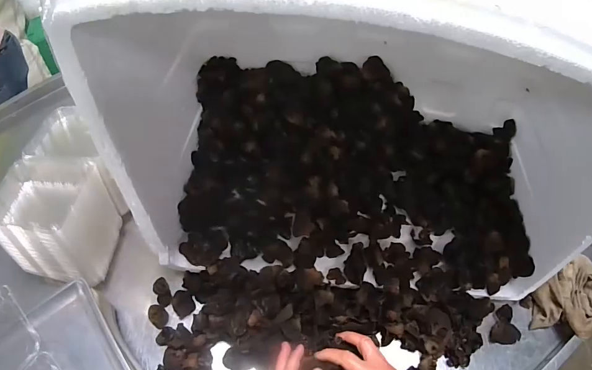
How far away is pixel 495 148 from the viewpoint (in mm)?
590

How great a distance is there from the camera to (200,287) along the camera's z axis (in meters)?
0.525

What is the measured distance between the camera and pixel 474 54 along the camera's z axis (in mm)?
511

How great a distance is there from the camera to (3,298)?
406mm

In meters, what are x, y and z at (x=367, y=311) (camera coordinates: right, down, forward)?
(0.100, 0.174, 0.503)

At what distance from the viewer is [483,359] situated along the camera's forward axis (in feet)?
1.633

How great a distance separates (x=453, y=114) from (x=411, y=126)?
7.9 centimetres

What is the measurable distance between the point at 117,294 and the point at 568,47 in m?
0.647

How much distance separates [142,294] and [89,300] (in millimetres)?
140

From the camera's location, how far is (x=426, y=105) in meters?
0.610

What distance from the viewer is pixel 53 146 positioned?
56.5 cm

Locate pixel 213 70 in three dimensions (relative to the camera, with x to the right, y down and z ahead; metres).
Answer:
(-0.128, -0.182, 0.572)

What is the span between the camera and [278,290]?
504 mm

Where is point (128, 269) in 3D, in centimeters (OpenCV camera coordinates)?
(-27.8, 13.3, 57.6)

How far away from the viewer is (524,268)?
0.487 m
